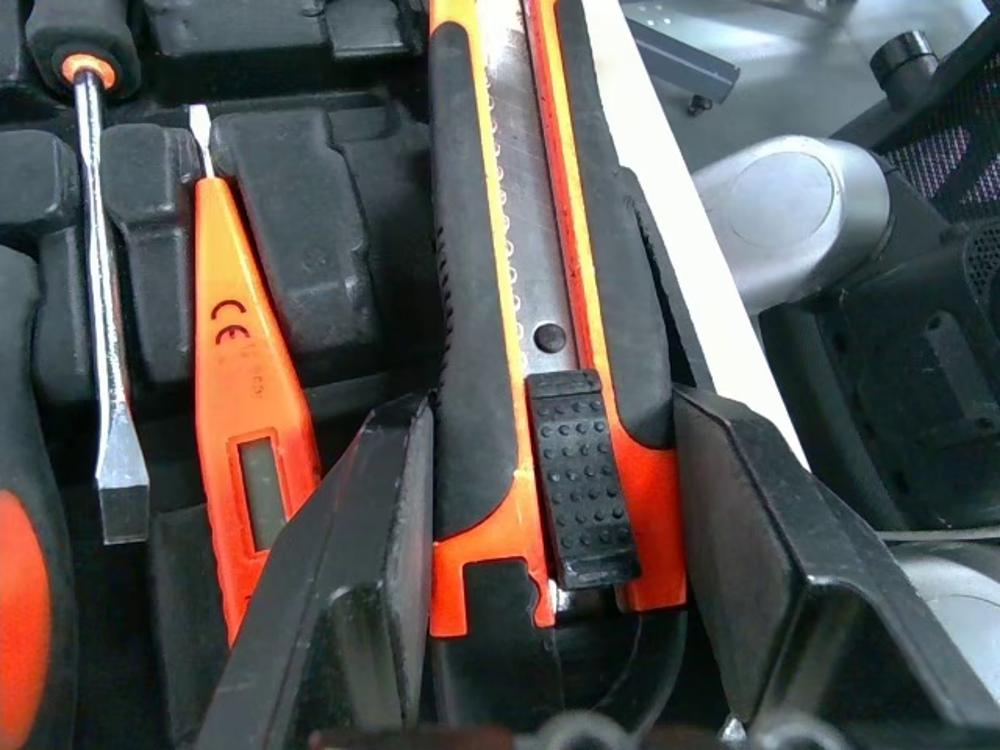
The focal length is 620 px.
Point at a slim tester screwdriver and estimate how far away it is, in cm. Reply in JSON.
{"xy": [236, 405], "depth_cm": 9.7}
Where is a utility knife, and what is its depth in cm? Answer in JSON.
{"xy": [539, 299], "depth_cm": 10.7}
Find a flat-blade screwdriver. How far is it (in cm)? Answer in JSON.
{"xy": [102, 280], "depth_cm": 10.3}
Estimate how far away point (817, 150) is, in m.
0.315
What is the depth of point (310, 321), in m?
0.106
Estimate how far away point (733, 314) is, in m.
0.143
